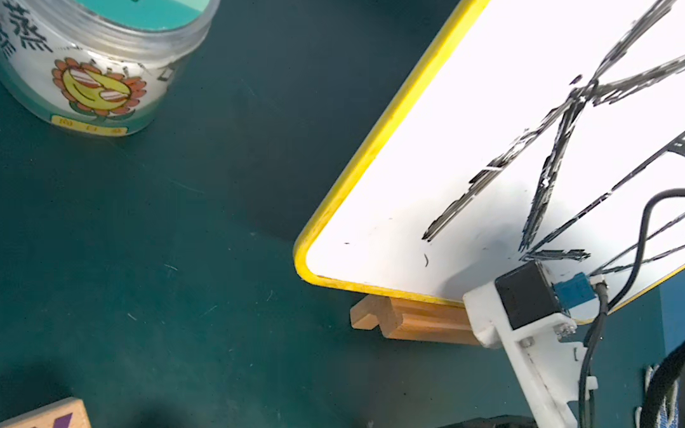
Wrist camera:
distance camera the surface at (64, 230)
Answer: approx. 8.1 inches
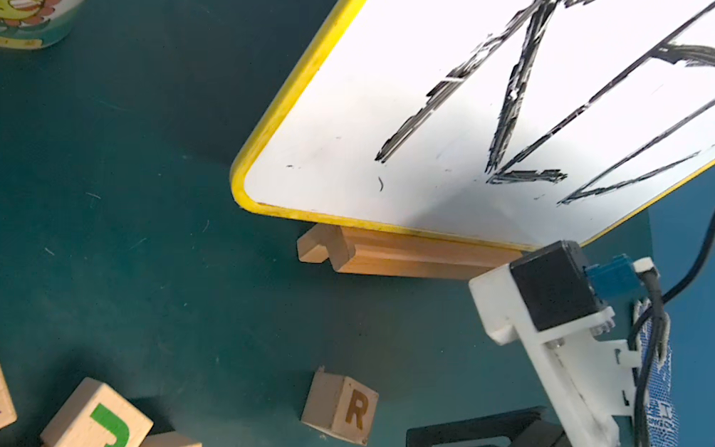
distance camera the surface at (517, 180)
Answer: approx. 11.6 inches
